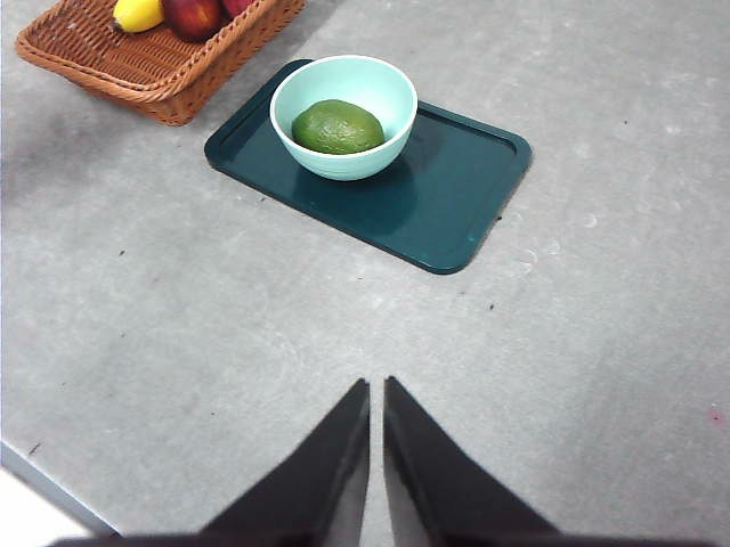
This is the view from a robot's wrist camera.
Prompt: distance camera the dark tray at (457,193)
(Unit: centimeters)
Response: 43.9

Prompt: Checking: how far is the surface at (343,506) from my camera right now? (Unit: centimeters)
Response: 8.4

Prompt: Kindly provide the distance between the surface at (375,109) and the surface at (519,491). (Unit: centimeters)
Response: 32.5

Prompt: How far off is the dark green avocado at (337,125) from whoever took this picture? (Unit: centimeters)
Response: 41.8

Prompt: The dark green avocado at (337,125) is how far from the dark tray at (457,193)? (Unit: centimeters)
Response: 11.6

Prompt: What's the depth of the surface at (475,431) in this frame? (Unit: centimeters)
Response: 33.7

